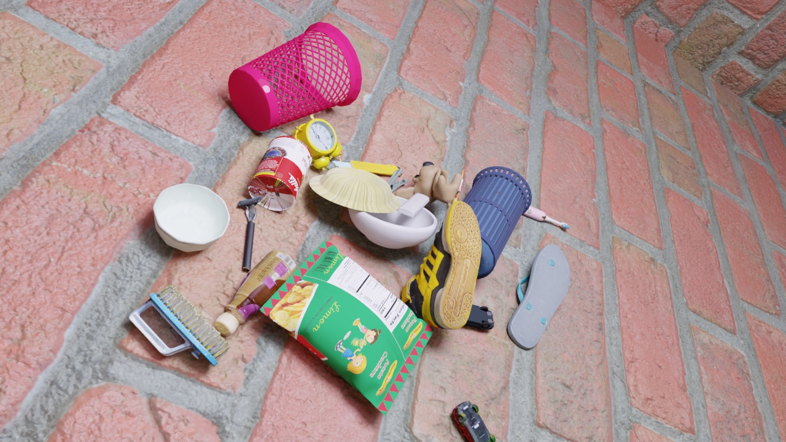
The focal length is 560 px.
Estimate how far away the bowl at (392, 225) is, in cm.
109.3
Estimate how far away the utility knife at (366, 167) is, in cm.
120.2
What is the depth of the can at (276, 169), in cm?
104.6
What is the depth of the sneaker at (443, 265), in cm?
105.3
